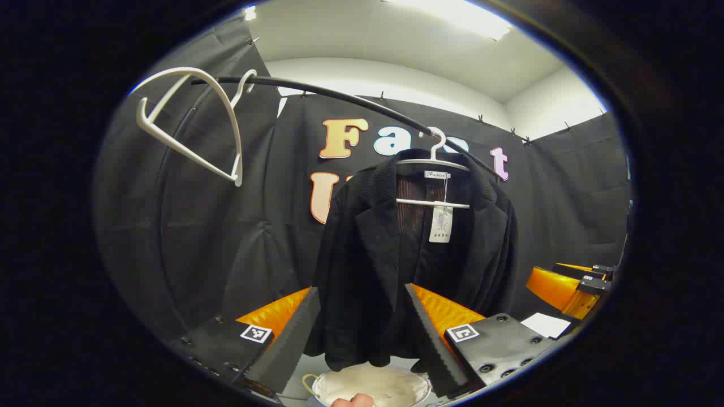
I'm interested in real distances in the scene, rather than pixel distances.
- Between the point at x=425, y=216 and the point at x=324, y=178, what's the distance?
- Approximately 68.5 cm
- Is the distance from the camera to the point at x=241, y=249 smaller than the distance from the camera to the point at x=263, y=184?
- Yes
- Now find how far the point at x=263, y=184 is from the point at x=280, y=98.
- Approximately 68.5 cm
